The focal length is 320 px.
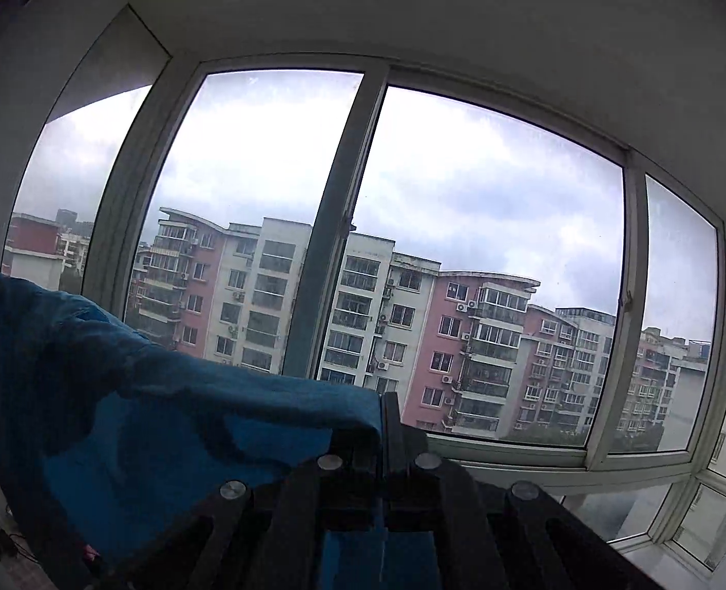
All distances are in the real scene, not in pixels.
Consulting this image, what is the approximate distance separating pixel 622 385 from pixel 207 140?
4.683ft

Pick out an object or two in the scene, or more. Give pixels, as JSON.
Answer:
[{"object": "blue garment", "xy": [149, 421]}]

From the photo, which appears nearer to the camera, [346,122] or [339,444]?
[339,444]

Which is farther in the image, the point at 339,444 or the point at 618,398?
the point at 618,398

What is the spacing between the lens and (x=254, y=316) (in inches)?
29.93

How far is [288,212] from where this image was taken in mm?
765

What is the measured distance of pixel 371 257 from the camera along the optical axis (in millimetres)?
754

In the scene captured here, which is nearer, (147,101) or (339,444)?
(339,444)

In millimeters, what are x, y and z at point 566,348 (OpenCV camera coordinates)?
(556, 139, 727)

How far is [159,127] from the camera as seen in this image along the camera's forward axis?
80.6 centimetres

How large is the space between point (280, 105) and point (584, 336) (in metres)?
1.09

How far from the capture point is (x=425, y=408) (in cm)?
73.8

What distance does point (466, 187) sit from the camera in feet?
2.47

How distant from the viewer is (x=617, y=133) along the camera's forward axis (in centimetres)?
70.4

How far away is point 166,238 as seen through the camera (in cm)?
79.0

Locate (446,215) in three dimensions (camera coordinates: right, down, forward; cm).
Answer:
(20.7, -20.0, 75.2)

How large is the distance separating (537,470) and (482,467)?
169 millimetres

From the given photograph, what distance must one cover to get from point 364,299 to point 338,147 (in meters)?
0.39
